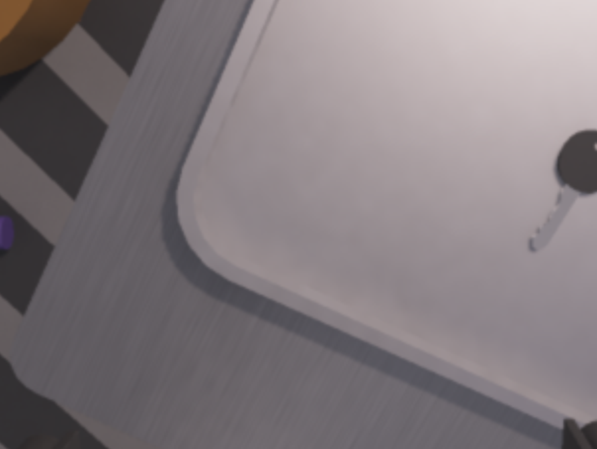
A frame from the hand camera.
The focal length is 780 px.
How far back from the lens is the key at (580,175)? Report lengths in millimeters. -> 279 mm
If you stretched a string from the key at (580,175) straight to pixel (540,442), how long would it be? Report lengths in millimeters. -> 111 mm
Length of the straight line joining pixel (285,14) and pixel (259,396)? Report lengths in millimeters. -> 144 mm
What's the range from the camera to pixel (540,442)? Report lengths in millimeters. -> 306 mm
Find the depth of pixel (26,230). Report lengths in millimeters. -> 299 mm
